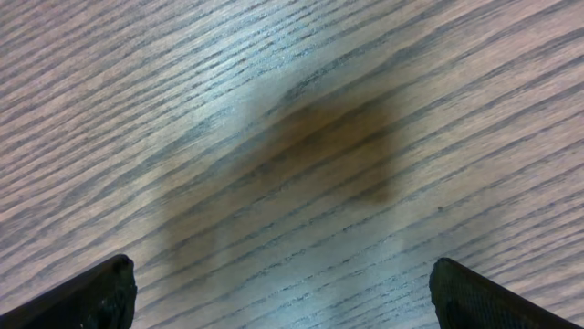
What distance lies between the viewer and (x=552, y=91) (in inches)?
4.43

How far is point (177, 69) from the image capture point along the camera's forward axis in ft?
0.378

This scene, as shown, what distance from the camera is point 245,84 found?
11.6 cm

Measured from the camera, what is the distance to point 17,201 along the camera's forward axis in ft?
0.420

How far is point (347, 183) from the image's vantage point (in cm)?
12.2

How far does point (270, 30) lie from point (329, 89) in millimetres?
31

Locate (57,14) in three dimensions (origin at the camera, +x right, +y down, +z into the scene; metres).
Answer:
(-0.089, -0.057, 0.113)

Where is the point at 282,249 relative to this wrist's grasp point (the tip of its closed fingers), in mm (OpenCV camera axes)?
(-3, 2, 34)

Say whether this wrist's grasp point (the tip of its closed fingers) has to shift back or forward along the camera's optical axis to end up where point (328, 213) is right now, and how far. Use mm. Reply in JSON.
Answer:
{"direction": "forward", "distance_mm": 30}

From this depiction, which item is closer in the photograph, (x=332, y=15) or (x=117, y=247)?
(x=332, y=15)

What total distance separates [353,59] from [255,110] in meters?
0.042

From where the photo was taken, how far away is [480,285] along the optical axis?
73 millimetres

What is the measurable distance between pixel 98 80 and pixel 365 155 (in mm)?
111

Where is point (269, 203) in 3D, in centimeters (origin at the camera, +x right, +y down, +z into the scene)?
(-0.8, 1.7, 12.5)

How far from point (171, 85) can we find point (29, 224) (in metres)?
0.091

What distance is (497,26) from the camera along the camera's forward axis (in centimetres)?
10.9

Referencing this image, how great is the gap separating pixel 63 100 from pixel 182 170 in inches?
2.18

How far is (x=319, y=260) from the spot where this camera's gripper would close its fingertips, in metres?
0.038

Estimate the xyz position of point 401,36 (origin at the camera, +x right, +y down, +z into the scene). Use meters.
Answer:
(0.042, -0.048, 0.110)

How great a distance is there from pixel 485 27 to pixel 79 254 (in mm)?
192

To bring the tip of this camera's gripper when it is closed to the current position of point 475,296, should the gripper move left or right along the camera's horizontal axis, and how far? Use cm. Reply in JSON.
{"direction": "right", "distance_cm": 4.7}

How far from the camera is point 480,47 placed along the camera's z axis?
110 millimetres

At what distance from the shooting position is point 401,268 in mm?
129
